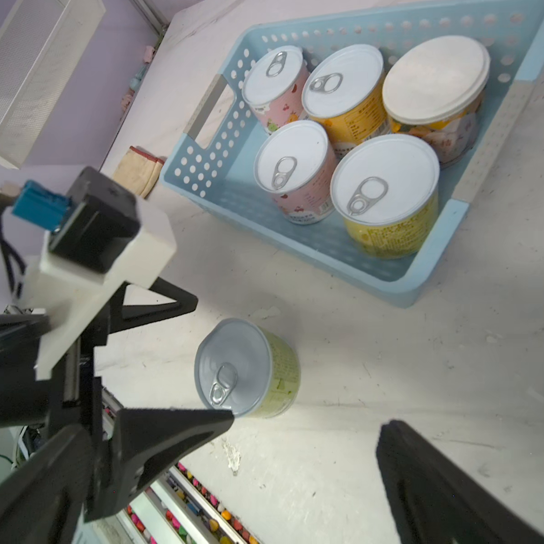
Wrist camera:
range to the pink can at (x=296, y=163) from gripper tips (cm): 24.4
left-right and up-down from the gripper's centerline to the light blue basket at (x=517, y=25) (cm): right 19.8; up 13.2
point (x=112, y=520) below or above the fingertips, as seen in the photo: below
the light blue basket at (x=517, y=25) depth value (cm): 21.3
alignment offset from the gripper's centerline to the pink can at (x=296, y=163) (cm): right 5.8; up 3.9
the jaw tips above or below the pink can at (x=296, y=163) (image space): below
